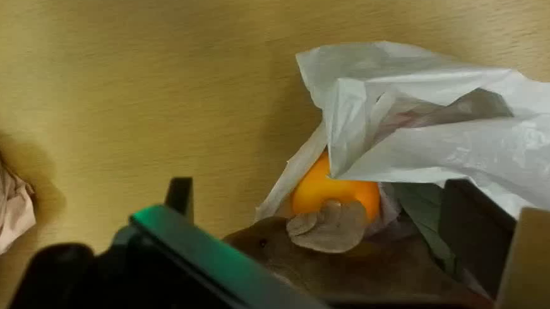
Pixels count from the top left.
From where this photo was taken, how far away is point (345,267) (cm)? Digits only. 33.9
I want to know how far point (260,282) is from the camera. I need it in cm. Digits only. 9.0
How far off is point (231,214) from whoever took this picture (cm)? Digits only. 47.1
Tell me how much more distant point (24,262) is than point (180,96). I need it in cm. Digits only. 7.6
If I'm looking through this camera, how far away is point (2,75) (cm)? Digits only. 47.8
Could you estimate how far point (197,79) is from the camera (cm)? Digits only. 44.4
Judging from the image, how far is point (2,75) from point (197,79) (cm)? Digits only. 22.5
